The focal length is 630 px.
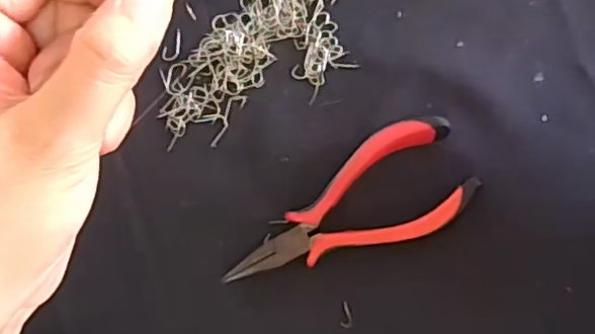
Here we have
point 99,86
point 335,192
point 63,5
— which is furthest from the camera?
point 335,192

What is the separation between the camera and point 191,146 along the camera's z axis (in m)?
0.30

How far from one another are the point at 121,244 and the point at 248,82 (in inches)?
3.79

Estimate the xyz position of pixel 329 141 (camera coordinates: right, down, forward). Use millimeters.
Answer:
(15, -12, 295)

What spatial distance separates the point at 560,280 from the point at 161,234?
185 millimetres

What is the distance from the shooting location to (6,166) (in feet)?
0.56

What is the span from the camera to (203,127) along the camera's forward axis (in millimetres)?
297

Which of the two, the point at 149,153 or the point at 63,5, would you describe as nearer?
the point at 63,5

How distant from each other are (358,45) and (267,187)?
0.268 ft

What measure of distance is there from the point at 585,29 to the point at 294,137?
152mm

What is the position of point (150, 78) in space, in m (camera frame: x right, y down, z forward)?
(-0.070, -0.042, 0.298)

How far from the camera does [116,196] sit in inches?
11.50

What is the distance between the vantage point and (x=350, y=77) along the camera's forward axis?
0.986 feet

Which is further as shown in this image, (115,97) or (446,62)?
(446,62)

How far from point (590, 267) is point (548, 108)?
0.08m

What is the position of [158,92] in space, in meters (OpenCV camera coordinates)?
(-0.066, -0.035, 0.297)

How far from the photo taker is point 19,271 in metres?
0.18

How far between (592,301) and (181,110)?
207 millimetres

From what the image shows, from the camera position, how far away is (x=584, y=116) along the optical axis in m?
0.30

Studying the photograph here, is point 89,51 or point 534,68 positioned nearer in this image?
point 89,51

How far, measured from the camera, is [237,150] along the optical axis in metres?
0.30

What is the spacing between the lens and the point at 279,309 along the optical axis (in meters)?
0.29

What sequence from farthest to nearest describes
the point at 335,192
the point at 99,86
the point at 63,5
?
the point at 335,192 → the point at 63,5 → the point at 99,86
